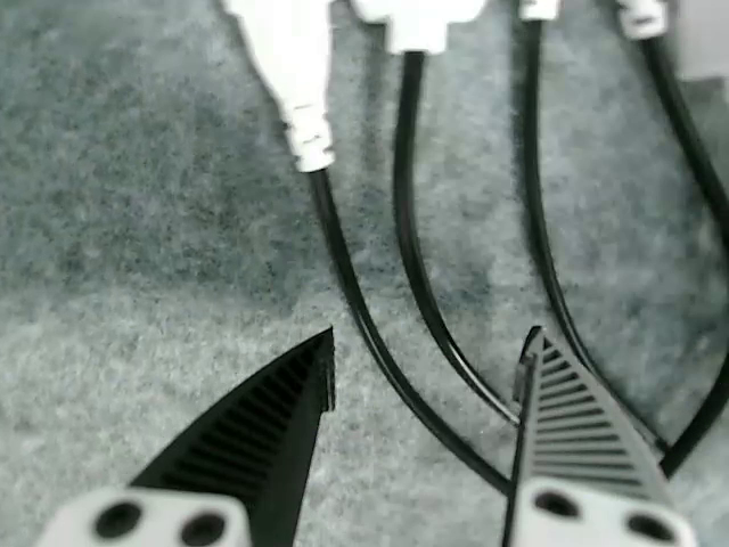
For this image, determine the depth of the spot at (95,170).
Approximately 12cm.

For this image, determine the depth of the spot at (123,70).
Approximately 12cm.

For this image, determine the depth of the spot at (682,76).
Approximately 12cm.

For this image, determine the depth of the spot at (8,121).
Approximately 12cm.

